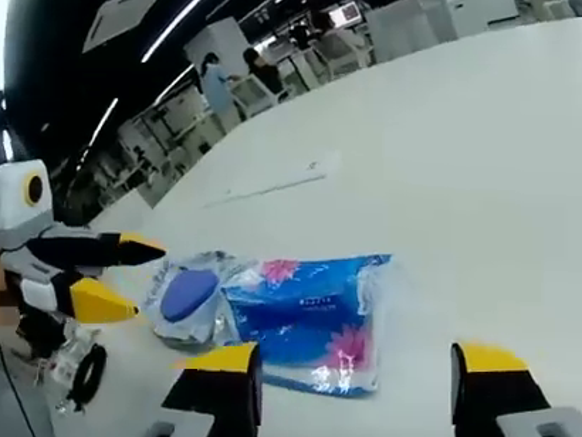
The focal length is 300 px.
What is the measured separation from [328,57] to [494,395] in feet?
9.813

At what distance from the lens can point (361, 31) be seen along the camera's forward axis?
2514 mm

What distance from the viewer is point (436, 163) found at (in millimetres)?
276

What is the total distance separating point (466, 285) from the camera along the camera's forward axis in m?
0.163

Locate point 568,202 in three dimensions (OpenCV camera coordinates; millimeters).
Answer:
(197, -11, 147)

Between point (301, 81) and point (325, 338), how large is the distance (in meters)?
3.600

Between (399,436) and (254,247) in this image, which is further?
(254,247)

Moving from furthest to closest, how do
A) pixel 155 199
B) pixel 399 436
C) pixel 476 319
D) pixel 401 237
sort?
1. pixel 155 199
2. pixel 401 237
3. pixel 476 319
4. pixel 399 436

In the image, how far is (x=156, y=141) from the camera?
513.9 centimetres

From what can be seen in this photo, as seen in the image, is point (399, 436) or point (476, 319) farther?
point (476, 319)

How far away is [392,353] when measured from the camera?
0.161 meters

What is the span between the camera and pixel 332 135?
19.63 inches

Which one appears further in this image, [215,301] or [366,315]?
[215,301]

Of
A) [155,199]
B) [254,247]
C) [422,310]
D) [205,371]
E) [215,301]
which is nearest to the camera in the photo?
[205,371]

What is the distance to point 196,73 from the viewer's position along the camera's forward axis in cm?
499.1

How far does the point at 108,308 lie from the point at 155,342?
0.164 meters

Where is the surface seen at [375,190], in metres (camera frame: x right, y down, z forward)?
(0.087, -0.029, 0.300)

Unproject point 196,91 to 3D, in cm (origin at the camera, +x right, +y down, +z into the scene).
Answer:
(-184.1, -230.3, 504.8)

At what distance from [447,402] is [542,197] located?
0.541ft

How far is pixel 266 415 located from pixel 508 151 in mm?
305

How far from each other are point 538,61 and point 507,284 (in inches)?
17.13

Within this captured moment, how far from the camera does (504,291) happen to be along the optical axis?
0.467 ft

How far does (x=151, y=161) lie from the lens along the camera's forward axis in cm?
517.4
